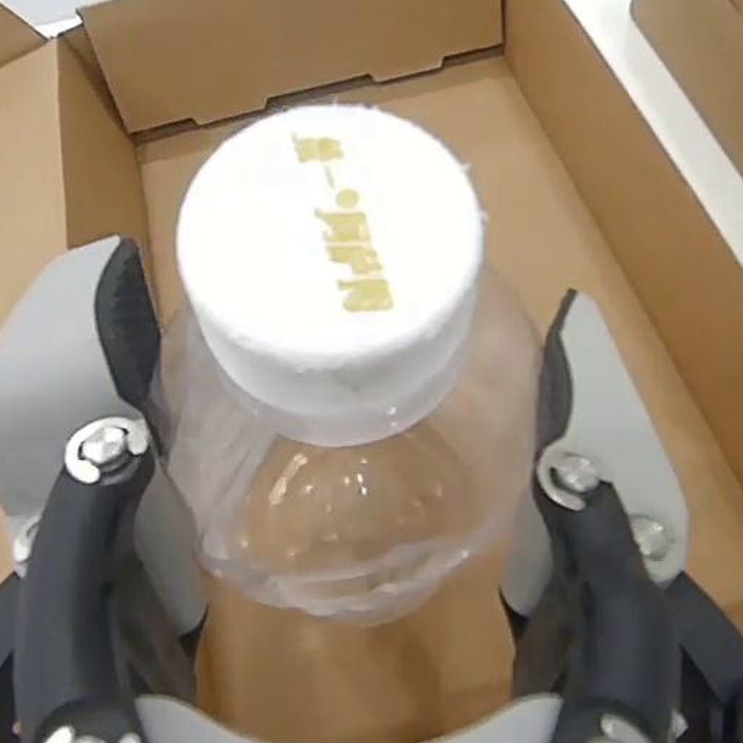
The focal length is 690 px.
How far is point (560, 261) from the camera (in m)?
0.303
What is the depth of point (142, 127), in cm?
34.9
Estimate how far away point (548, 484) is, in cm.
9.2
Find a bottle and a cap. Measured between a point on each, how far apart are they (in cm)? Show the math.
Bottle: pixel (346, 367), depth ≈ 8.1 cm
Cap: pixel (335, 230), depth ≈ 8.7 cm
Difference across the image ≈ 1.7 cm
Depth difference = 8.7 - 8.1 = 0.6 cm
Straight-line distance = √(difference across the image² + depth difference²) = √(1.7² + 0.6²) = 1.8 cm
